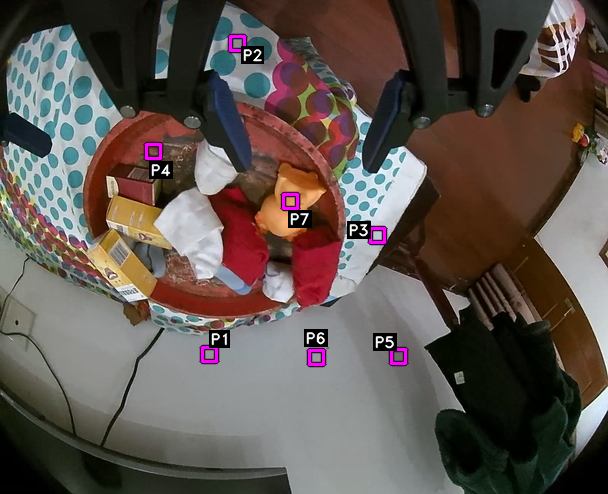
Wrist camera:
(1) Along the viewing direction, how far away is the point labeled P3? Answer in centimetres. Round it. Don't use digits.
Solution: Fifty-five centimetres.
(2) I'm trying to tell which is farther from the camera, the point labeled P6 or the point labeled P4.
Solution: The point labeled P6.
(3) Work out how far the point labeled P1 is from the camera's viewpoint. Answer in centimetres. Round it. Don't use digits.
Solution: Forty-two centimetres.
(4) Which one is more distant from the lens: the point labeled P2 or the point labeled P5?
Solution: The point labeled P5.
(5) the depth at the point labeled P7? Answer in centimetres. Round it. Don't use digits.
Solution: Twenty-two centimetres.
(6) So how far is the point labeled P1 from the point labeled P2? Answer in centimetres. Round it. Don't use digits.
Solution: Fifty-three centimetres.
